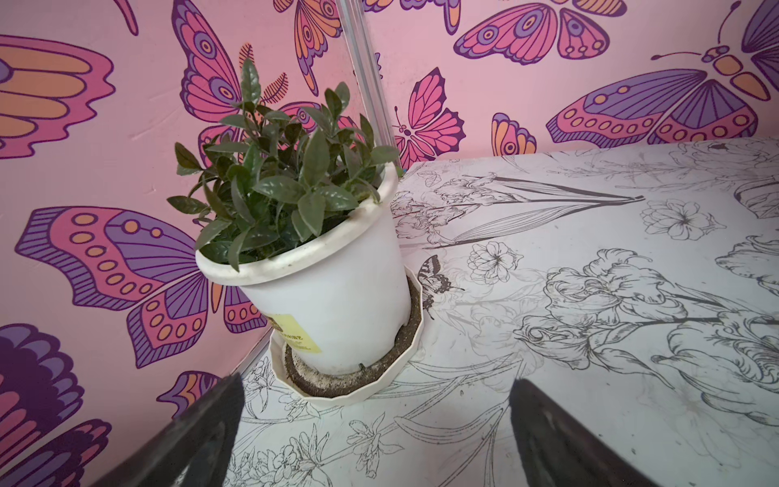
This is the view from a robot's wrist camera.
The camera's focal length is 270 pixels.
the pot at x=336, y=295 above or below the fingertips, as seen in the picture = Above
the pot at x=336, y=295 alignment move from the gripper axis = Left by 2.8 centimetres, down by 3.0 centimetres
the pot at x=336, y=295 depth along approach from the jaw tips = 9.0 centimetres
